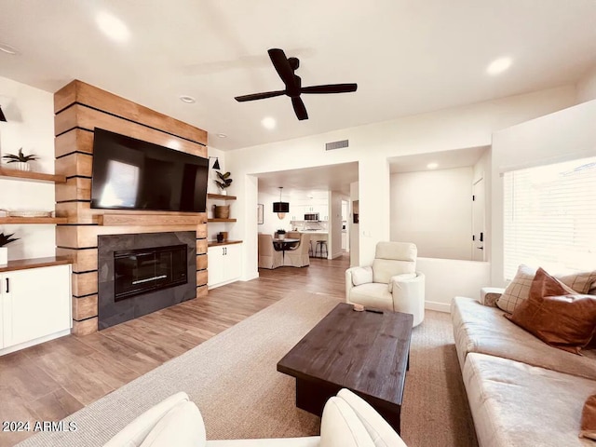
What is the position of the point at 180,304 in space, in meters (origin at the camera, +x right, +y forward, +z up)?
(-1.90, 3.83, -1.31)

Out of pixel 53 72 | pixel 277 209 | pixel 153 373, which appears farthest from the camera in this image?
pixel 277 209

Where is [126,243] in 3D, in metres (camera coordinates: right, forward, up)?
(-2.33, 3.22, -0.27)

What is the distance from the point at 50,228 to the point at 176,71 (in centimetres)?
256

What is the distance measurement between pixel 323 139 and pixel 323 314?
3.07 meters

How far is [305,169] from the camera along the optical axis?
4766 mm

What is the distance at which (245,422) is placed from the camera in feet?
5.25

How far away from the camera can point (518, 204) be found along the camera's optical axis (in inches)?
113

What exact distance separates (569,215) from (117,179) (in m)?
5.06

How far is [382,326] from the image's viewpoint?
2072 mm

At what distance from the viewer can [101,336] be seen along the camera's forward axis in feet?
9.18

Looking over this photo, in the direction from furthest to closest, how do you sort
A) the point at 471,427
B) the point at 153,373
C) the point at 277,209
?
the point at 277,209, the point at 153,373, the point at 471,427

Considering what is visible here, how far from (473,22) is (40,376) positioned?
479 centimetres

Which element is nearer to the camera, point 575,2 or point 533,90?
point 575,2

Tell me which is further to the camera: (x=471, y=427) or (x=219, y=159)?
(x=219, y=159)

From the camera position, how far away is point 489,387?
1290mm

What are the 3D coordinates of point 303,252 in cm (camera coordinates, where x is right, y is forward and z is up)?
(15, 709, -87)

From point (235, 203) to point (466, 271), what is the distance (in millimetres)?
4573

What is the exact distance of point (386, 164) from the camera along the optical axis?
13.3 feet

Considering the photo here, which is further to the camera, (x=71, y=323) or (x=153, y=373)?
(x=71, y=323)

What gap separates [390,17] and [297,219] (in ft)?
33.0

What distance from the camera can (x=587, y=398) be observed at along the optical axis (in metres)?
1.18

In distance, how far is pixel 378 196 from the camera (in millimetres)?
3996
